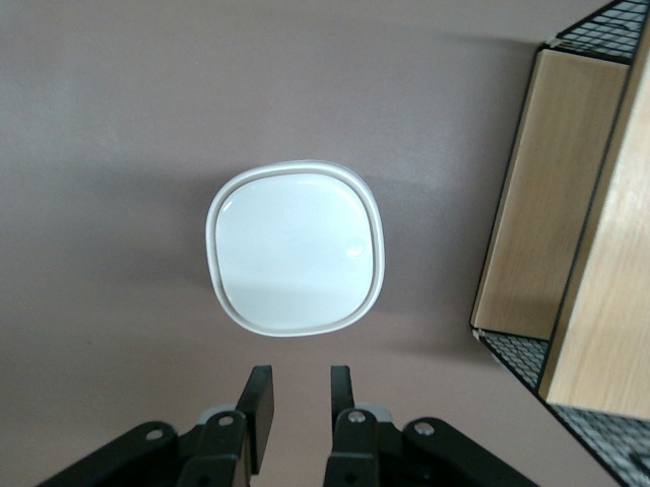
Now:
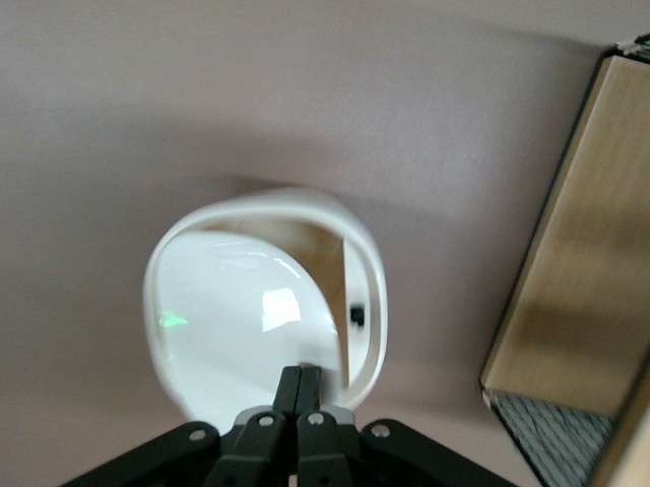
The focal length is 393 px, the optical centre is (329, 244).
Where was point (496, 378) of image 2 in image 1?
[482, 319]
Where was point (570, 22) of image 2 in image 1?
[509, 27]
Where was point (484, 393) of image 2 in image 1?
[474, 330]
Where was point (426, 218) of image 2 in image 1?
[412, 188]
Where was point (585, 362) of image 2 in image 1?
[555, 299]
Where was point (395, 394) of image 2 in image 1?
[400, 340]
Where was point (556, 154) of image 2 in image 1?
[510, 129]
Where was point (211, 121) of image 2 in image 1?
[236, 122]
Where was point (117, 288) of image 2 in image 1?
[164, 264]
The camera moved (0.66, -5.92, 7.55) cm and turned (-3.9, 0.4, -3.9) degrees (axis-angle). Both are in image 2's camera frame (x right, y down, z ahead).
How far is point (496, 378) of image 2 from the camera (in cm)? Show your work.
Match in image 1: (482, 319)
Lens distortion: small
Without the rotation = (482, 319) rotated by (3.9, -0.4, 3.9) degrees = (473, 301)
Shift in y = 301 - 378 = -77 px
Pixels from centre = 301 - 244 = 57 px
Depth = (focal length · move down - pixels from centre · move ahead) / shift = (393 · (-5.92) - 57 · 7.55) / (-77) = (-2326.56 - 430.35) / (-77) = -2756.91 / (-77) = 35.8 cm
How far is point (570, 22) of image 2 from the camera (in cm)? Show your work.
Match in image 1: (509, 27)
Lens distortion: small
Without the rotation = (509, 27) rotated by (3.9, -0.4, 3.9) degrees = (529, 5)
Shift in x = 529 - 570 = -41 px
Pixels from centre = 529 - 329 = 200 px
Depth = (focal length · move right - pixels from centre · move ahead) / shift = (393 · 0.66 - 200 · 7.55) / (-41) = (259.38 - 1510) / (-41) = -1250.62 / (-41) = 30.5 cm
